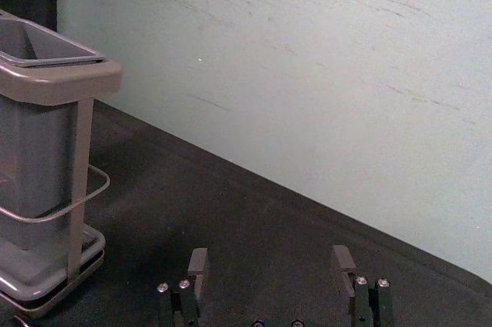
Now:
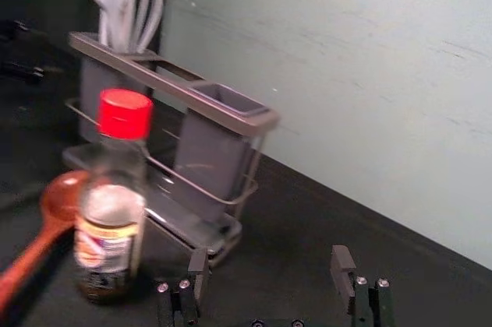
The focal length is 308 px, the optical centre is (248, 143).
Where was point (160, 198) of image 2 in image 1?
out of view
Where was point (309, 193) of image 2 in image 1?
[226, 182]
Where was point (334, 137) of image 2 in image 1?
[269, 112]
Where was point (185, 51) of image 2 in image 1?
[88, 14]
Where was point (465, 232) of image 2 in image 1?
[407, 208]
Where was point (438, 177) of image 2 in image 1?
[379, 151]
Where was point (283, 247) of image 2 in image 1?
[177, 266]
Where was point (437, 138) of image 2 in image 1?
[377, 109]
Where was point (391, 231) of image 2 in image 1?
[327, 222]
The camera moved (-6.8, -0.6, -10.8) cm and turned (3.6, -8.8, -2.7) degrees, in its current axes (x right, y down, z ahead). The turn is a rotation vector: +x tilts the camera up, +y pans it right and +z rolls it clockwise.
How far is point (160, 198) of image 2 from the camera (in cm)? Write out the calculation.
Match in image 1: out of view, so can't triangulate
Depth ≈ 37.0 cm
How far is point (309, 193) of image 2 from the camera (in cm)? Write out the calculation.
Match in image 1: (226, 182)
Lens distortion: small
Corrected for the turn = (226, 182) rotated by (-3.6, 8.8, 2.7) degrees = (271, 202)
Disparity in x = 271 - 309 = -38 px
Pixels from centre = 271 - 248 = 23 px
Depth = (focal length · move right - pixels from centre · move ahead) / disparity = (308 · (-6.8) - 23 · (-10.8)) / (-38) = (-2094.4 - (-248.4)) / (-38) = -1846 / (-38) = 48.6 cm
